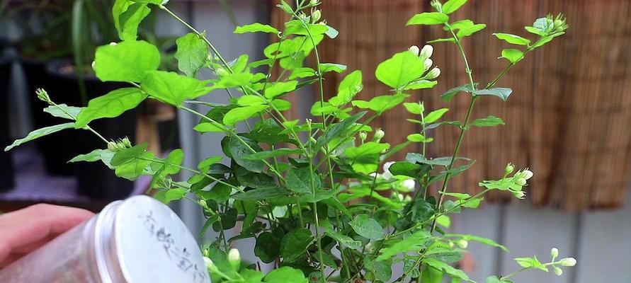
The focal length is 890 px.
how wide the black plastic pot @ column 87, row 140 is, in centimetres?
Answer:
13 centimetres
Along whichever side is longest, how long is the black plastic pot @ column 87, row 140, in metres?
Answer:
0.21 metres
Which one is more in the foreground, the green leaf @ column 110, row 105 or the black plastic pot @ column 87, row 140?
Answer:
the green leaf
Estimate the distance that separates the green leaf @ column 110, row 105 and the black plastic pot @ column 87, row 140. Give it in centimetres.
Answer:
70 centimetres
